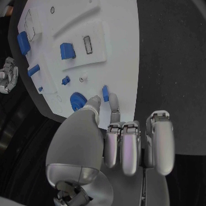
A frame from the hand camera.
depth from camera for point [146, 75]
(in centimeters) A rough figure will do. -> Point [146, 75] has a depth from the camera of 11 centimeters.
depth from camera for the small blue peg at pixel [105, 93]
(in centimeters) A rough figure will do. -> The small blue peg at pixel [105, 93] has a depth from the camera of 13 centimeters.
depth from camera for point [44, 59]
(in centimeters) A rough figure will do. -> Point [44, 59] has a depth from the camera of 16 centimeters.
